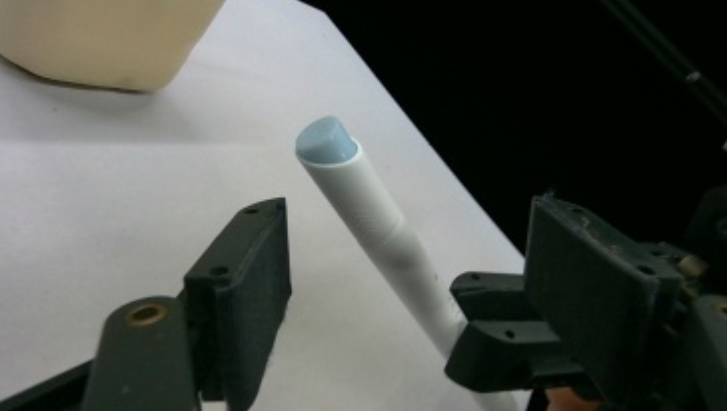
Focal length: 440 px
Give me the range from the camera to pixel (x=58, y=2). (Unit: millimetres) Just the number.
169
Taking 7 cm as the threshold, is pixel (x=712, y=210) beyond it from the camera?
yes
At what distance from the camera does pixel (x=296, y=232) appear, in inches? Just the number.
10.2
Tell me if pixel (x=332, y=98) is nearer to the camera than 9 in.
no
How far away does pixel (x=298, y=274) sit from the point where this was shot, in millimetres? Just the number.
237
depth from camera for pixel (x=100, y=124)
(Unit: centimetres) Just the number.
20.8
